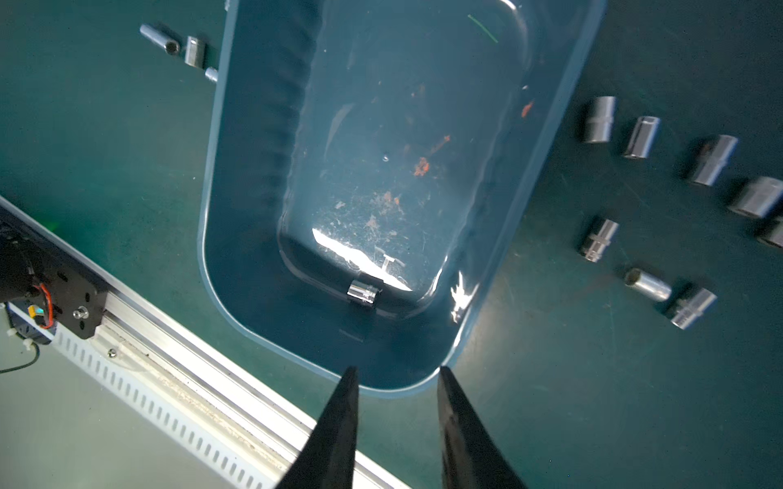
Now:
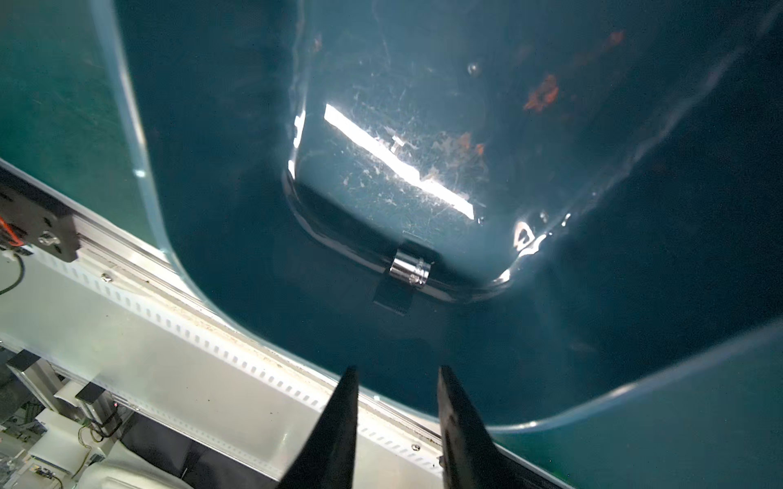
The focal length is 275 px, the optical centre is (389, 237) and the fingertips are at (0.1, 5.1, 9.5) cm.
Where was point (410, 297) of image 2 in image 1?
[364, 316]
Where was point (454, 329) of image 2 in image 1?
[395, 338]
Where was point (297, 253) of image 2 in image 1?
[281, 283]
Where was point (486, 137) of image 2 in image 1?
[398, 193]
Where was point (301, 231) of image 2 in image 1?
[286, 271]
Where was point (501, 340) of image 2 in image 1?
[428, 335]
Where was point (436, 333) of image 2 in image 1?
[382, 343]
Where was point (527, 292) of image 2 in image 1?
[446, 296]
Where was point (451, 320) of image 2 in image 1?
[393, 332]
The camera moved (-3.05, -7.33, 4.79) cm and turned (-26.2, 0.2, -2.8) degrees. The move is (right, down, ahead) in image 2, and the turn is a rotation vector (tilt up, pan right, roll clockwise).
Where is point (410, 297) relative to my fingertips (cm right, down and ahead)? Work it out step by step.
In image 1: (364, 316)
Lens distortion: small
Without the rotation = (364, 316) rotated by (26.2, -0.2, 2.8) degrees = (363, 186)
Parallax in y = 186 - 297 = -111 px
Pixels from centre = 186 - 237 = -51 px
Depth = (focal length × move down - pixels from centre × move ahead) / parallax = (275 × (-7.33) - (-51) × 4.79) / (-111) = (-2015.75 - (-244.29)) / (-111) = -1771.46 / (-111) = 16.0 cm
Right of the camera ≈ 1.2 cm
Down from the camera ≈ 3.3 cm
Offset = (right, down, depth) - fingertips = (1.2, 3.3, 16.0) - (0.1, 5.1, 9.5) = (1.1, -1.8, 6.5) cm
Between the fingers? no
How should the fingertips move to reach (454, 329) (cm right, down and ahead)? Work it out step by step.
In image 1: (395, 338)
Lens distortion: small
Without the rotation = (395, 338) rotated by (26.2, -0.2, 2.8) degrees = (392, 208)
Parallax in y = 208 - 329 = -121 px
Pixels from centre = 208 - 237 = -29 px
Depth = (focal length × move down - pixels from centre × move ahead) / parallax = (275 × (-7.33) - (-29) × 4.79) / (-121) = (-2015.75 - (-138.91)) / (-121) = -1876.84 / (-121) = 15.5 cm
Right of the camera ≈ 3.7 cm
Down from the camera ≈ 4.8 cm
Offset = (right, down, depth) - fingertips = (3.7, 4.8, 15.5) - (0.1, 5.1, 9.5) = (3.6, -0.3, 6.0) cm
Between the fingers? no
